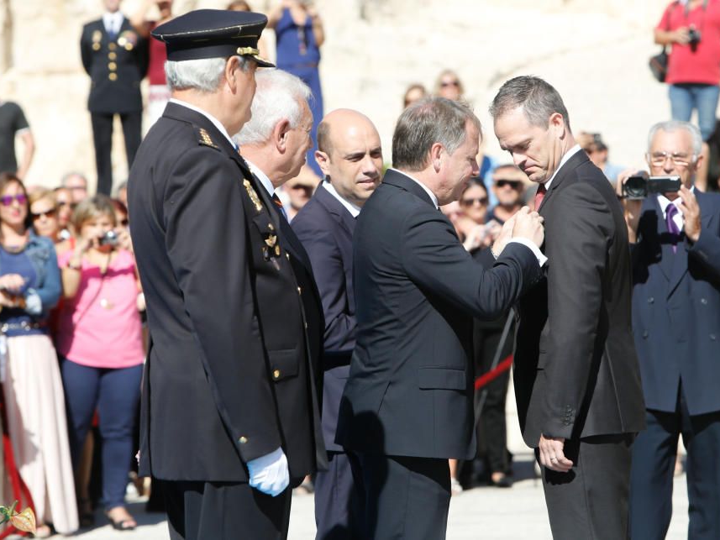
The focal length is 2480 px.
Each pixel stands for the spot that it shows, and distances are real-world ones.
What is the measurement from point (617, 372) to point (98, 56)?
15830mm

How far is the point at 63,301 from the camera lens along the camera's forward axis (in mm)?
15702

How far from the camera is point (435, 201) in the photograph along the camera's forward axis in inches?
341

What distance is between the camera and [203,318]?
665 cm

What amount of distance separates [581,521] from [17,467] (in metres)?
7.15

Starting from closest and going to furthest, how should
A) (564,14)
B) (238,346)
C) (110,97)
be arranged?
(238,346), (110,97), (564,14)

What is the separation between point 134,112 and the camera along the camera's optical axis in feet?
78.2

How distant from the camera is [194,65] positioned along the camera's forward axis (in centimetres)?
709

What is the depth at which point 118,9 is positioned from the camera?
24.2 metres

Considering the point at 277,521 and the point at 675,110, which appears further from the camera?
the point at 675,110

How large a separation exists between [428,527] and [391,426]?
37 cm

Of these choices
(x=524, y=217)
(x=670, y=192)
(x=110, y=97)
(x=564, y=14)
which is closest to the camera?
(x=524, y=217)

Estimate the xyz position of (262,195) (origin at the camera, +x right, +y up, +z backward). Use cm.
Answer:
(-29, 22, -729)

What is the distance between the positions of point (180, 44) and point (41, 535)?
8.28 metres

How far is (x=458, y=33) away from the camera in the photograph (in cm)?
4179

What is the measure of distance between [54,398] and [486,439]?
355 cm

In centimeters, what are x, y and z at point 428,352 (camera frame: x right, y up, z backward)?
(23, -28, -835)

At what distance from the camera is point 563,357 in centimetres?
822

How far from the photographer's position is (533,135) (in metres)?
8.55

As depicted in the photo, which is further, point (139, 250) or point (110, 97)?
point (110, 97)

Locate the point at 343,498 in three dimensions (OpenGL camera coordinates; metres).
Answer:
(-0.07, -0.91, -9.91)

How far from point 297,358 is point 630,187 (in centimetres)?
335

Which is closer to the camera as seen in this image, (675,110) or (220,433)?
(220,433)
